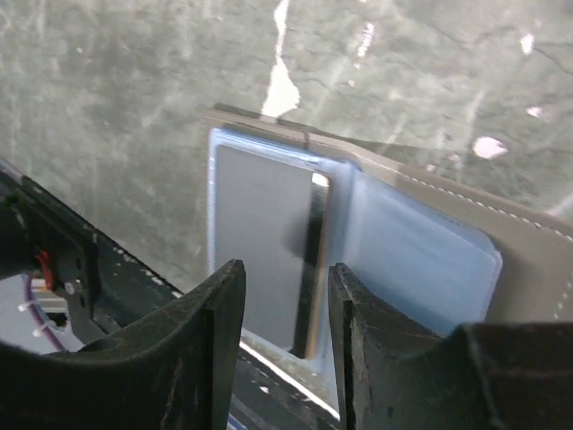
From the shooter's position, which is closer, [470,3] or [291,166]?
[470,3]

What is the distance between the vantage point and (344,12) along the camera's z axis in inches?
5.38

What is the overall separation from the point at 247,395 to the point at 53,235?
0.196m

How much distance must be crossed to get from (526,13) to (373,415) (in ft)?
0.350

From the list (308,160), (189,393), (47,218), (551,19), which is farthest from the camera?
(47,218)

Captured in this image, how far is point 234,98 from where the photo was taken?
179mm

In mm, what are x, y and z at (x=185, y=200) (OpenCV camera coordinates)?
(-54, -7, 220)

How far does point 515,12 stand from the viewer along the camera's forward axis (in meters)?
0.107

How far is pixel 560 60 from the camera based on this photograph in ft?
0.337

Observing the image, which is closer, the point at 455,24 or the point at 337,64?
the point at 455,24

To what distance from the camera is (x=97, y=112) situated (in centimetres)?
25.2

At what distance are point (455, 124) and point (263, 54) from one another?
0.263ft

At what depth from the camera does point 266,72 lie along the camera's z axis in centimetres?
16.4

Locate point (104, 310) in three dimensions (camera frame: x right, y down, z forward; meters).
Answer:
(-0.137, 0.072, 0.313)

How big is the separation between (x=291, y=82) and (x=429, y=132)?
0.057 metres

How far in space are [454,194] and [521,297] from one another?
38 mm

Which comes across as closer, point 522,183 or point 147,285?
point 522,183

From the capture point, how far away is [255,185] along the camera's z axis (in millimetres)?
166

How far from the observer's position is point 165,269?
252 mm

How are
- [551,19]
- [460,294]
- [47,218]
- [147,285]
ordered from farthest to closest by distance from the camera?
[47,218], [147,285], [460,294], [551,19]

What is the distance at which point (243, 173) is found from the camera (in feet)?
0.554

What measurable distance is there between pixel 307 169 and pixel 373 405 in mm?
99

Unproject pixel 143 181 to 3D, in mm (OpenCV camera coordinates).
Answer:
(-83, -20, 240)
